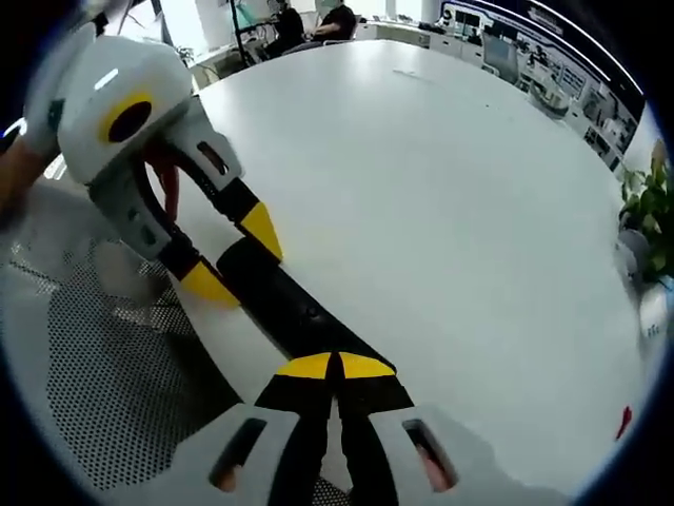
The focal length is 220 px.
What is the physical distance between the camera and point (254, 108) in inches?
12.70

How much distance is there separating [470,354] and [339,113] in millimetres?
335

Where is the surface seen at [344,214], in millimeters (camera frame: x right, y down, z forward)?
(9, -33, 193)

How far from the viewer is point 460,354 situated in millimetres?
131

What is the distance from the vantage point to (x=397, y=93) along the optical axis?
32.1 cm

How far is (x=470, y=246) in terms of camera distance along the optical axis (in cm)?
17.1

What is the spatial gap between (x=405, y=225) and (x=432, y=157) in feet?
0.362

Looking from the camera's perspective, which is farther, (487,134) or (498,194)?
(487,134)

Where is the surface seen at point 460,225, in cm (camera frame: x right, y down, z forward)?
(11.6, -2.6, 18.2)

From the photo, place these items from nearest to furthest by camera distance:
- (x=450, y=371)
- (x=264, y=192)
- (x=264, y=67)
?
(x=450, y=371) → (x=264, y=192) → (x=264, y=67)

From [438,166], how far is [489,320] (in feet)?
0.566

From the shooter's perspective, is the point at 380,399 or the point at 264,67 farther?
the point at 264,67

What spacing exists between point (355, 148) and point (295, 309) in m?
0.191

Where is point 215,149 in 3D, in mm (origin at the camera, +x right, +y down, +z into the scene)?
(-71, -61, 107)

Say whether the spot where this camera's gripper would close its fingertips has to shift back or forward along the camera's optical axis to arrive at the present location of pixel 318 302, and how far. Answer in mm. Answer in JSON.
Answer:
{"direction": "forward", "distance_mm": 31}

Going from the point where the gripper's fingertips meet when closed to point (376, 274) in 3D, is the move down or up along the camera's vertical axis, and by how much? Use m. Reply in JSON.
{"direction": "up", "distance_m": 0.039}

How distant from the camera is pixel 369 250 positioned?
6.91 inches

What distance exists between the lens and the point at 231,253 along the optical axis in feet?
0.571

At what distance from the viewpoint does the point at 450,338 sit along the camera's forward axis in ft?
0.452

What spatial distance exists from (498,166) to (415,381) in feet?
0.914

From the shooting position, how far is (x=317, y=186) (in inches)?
8.33

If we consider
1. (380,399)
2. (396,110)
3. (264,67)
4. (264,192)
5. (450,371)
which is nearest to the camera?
(380,399)

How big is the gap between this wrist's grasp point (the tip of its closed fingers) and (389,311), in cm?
3.9

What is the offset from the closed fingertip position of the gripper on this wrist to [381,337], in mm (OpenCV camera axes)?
(21, 3, 16)

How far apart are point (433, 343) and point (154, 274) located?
25.4cm

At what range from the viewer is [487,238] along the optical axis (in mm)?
173

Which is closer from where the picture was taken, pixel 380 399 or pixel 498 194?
pixel 380 399
